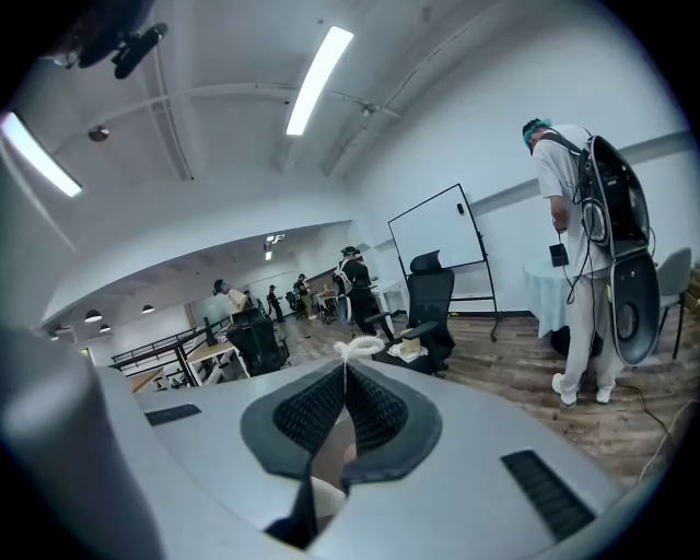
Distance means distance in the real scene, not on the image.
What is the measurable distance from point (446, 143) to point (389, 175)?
97.2cm

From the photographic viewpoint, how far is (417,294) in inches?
54.37

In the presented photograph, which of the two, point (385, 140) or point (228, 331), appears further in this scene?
point (385, 140)

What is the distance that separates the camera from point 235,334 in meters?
1.437

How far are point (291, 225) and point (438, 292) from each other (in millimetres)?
2276

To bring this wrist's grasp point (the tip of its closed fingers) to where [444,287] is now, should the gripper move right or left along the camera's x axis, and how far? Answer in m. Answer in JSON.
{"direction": "right", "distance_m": 0.709}

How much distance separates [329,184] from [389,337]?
2.903 meters

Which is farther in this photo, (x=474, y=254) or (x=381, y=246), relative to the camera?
(x=381, y=246)

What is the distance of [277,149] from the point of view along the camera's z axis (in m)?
2.119

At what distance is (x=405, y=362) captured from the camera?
1.014 metres

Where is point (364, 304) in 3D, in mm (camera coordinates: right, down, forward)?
(250, 420, 2460)

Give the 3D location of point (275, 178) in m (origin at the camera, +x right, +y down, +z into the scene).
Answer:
(-1.244, -1.671, 2.432)

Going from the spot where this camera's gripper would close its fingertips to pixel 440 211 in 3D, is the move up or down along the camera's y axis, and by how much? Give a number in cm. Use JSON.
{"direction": "up", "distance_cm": 82.8}

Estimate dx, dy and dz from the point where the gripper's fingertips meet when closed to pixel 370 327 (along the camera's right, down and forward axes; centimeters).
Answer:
(35.0, 73.8, 238.4)

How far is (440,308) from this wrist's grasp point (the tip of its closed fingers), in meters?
1.223

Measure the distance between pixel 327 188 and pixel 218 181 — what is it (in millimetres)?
1904

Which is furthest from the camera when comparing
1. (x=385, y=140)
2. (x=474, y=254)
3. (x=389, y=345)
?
(x=385, y=140)

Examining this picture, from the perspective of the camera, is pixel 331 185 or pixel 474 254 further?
pixel 331 185

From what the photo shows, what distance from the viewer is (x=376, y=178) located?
2.505 meters

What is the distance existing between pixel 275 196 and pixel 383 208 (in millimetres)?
1806

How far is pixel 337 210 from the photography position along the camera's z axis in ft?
9.670

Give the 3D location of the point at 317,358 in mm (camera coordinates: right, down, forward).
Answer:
(-478, 1276, 2408)

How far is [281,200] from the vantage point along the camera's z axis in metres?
2.461

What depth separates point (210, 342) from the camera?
79.37 inches

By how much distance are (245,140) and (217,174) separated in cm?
73.7

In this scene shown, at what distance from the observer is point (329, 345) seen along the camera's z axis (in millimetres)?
2771

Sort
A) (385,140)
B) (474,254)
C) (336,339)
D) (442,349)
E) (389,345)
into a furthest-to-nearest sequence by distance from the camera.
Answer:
(336,339)
(385,140)
(474,254)
(389,345)
(442,349)
